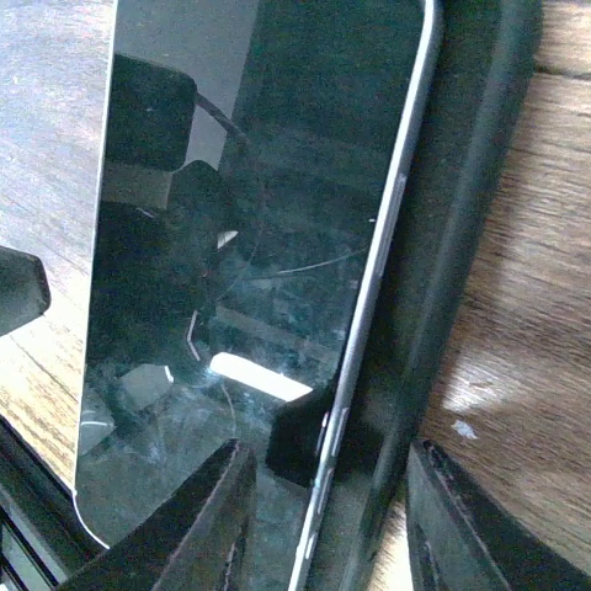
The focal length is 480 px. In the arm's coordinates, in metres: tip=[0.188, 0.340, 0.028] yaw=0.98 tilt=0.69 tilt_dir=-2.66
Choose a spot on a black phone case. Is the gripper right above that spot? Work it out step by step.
Black phone case: at (490, 37)
Going straight down, the gripper lands at: (330, 468)
Gap right in the image ~ 0.027 m
Gap up in the image ~ 0.076 m
Image right, in the arm's axes = (cos(yaw), sin(yaw)) = (cos(0.98), sin(0.98)) = (0.557, 0.830)
Image up, in the arm's axes = (-sin(yaw), cos(yaw)) = (-0.830, 0.557)
Move = gap right * image right + gap up * image up = 0.027 * (0.557, 0.830) + 0.076 * (-0.830, 0.557) = (-0.048, 0.065) m
Goal = tip + move = (0.188, 0.340) + (-0.048, 0.065) = (0.140, 0.405) m
Length of the move = sqrt((-0.048)**2 + 0.065**2) = 0.081 m
Lined up (within 0.02 m)? 0.081 >= 0.02, so no
